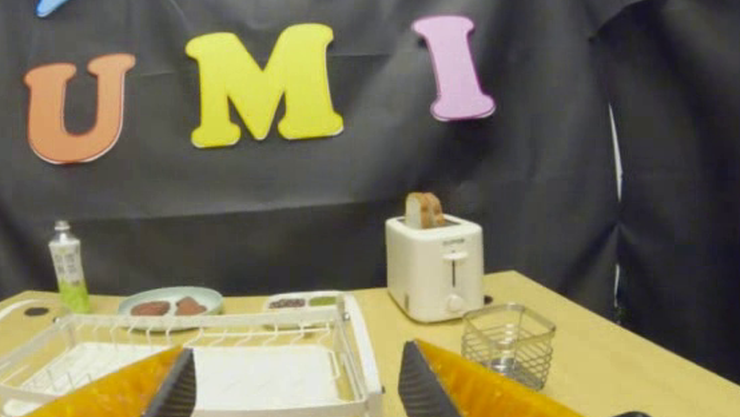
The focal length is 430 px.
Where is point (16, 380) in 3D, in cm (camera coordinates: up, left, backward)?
(-26.1, 41.7, -35.2)

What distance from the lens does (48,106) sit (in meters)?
0.809

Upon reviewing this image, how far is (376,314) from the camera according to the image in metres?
0.729

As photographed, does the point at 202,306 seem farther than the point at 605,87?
No

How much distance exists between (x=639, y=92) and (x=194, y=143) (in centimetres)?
108.5

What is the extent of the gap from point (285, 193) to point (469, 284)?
477mm

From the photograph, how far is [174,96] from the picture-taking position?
886 mm

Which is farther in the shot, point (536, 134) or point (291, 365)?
point (536, 134)

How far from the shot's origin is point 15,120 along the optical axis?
782 millimetres

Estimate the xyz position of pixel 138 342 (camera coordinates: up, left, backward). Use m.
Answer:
(-0.233, 0.327, -0.534)

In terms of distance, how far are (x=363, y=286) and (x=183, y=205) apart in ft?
1.504

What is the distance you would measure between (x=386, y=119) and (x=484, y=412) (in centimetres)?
92.4

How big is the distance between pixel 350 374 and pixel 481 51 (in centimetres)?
91.6

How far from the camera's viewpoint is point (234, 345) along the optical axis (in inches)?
22.16

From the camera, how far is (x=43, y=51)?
79.3 cm

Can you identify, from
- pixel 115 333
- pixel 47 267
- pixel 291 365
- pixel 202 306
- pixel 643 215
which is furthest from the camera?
pixel 643 215

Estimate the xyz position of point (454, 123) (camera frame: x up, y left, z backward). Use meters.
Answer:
(0.228, -0.208, -1.003)

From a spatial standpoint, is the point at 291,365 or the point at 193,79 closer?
the point at 291,365

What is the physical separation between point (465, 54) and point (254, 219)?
68.8 centimetres

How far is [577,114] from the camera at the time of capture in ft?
3.350

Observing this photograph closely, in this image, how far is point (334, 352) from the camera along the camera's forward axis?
21.08 inches

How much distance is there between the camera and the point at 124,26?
842mm

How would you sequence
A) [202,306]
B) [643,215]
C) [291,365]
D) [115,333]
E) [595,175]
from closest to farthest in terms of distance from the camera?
[291,365] < [115,333] < [202,306] < [643,215] < [595,175]
